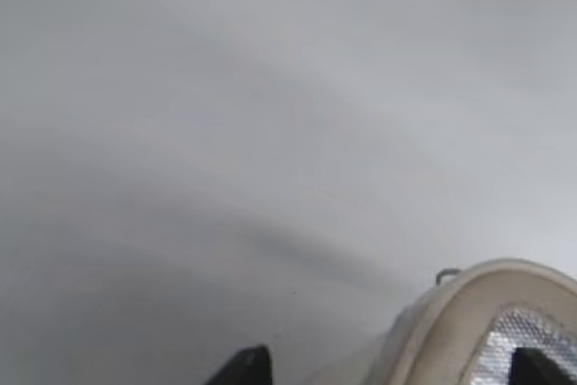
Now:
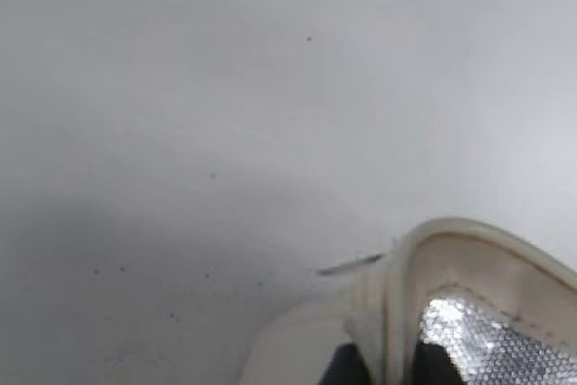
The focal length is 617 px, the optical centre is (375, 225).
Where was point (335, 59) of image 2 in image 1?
[371, 158]
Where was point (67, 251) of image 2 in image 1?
[145, 301]
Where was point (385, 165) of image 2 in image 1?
[409, 245]
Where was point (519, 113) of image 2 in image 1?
[521, 210]
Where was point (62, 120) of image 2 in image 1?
[150, 194]
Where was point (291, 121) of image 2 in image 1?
[333, 205]
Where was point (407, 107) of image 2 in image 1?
[429, 199]
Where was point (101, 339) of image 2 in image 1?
[167, 377]
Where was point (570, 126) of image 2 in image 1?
[563, 223]
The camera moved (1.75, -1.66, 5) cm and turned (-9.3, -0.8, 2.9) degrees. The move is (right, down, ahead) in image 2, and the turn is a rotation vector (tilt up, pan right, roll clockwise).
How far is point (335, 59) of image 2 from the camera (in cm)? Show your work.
Same point in image 1: (371, 158)
Lens distortion: small
With the camera's turn undone = (371, 158) rotated by (9.3, 0.8, -2.9) degrees = (374, 54)
Shift in x = 374 - 335 = 39 px
Pixels from centre = 374 - 375 = -1 px
Depth = (focal length × move right - pixels from centre × move ahead) / shift = (617 × 1.75 - (-1) × 5) / 39 = (1079.75 - (-5)) / 39 = 1084.75 / 39 = 27.8 cm
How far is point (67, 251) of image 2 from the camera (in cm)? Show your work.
Same point in image 1: (145, 301)
Lens distortion: small
With the camera's turn undone = (145, 301) rotated by (9.3, 0.8, -2.9) degrees = (158, 212)
Shift in x = 158 - 67 = 91 px
Pixels from centre = 158 - 375 = -217 px
Depth = (focal length × move right - pixels from centre × move ahead) / shift = (617 × 1.75 - (-217) × 5) / 91 = (1079.75 - (-1085)) / 91 = 2164.75 / 91 = 23.8 cm
